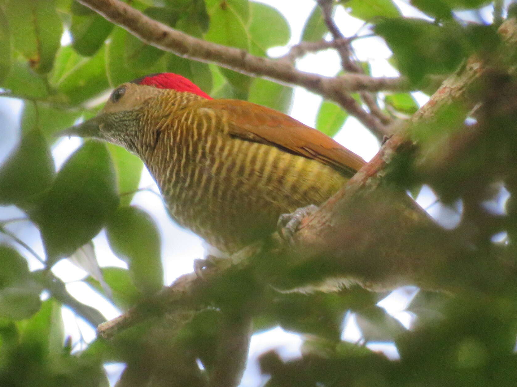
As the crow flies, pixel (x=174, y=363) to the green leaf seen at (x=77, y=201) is four inches.
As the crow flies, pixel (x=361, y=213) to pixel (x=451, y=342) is three inches.
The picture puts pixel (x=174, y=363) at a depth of seventeen inches.
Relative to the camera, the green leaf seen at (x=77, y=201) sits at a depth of nineteen inches.
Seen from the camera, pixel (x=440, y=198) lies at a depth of seventeen inches.
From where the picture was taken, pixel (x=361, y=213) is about seventeen inches away.
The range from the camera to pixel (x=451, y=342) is seventeen inches.
